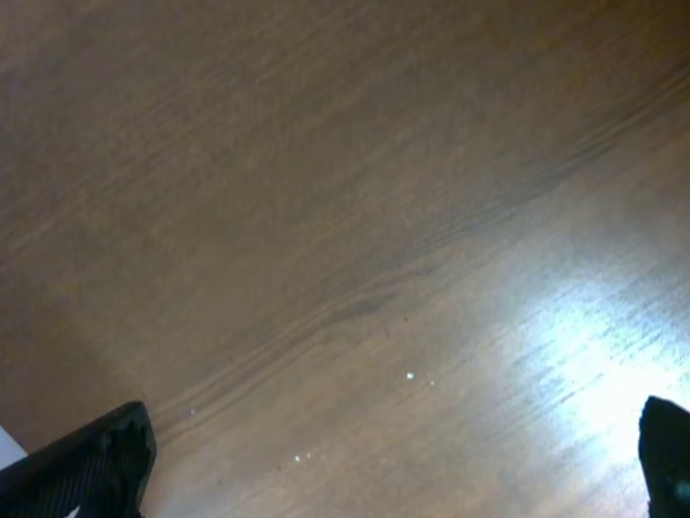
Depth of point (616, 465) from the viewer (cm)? As far as I can tell, point (616, 465) is 37.1 cm from the camera.
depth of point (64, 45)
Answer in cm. Point (64, 45) appears at a camera distance of 32.3 cm.
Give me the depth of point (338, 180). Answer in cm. Measured from the camera, point (338, 180) is 33.7 cm away.
